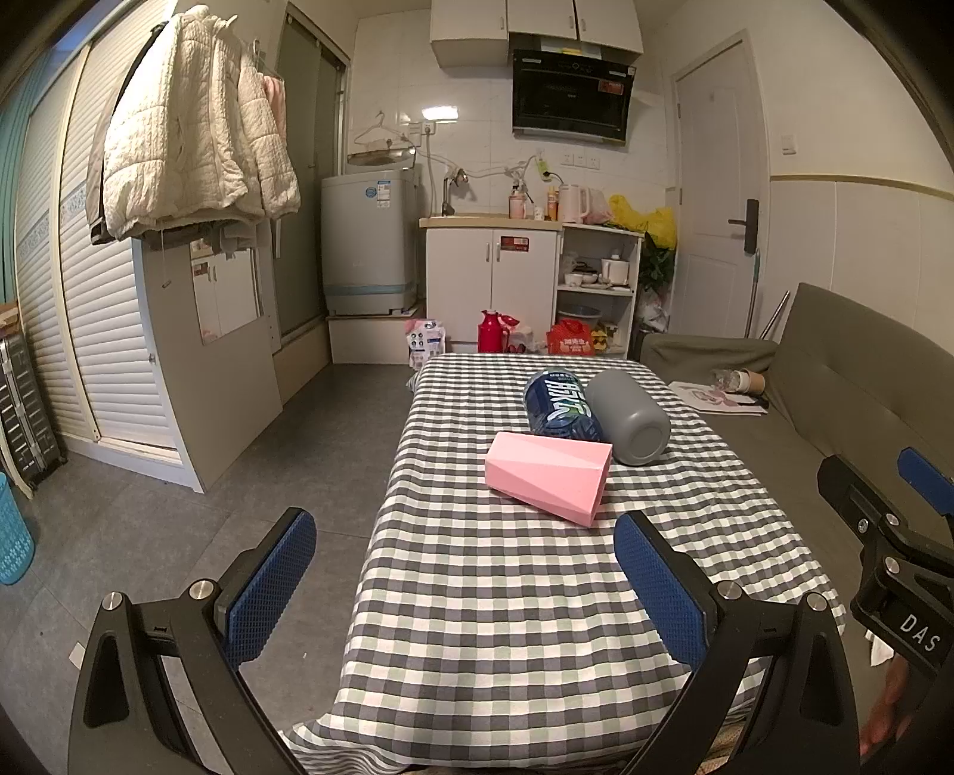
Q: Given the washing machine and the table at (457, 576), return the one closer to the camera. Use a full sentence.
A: Depth-wise, of the washing machine and the table, the nearer is the table.
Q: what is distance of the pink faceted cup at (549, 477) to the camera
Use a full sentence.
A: In camera coordinates, the pink faceted cup at (549, 477) has a depth of 0.271 m.
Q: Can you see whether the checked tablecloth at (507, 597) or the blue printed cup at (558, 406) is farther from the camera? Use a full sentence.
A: Out of the checked tablecloth and the blue printed cup at (558, 406), the one further from the camera is the blue printed cup.
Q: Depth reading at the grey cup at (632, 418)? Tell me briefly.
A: The grey cup at (632, 418) sits 0.325 m from the camera.
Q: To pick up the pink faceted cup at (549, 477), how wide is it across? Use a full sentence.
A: The width of the pink faceted cup at (549, 477) is 0.057 m.
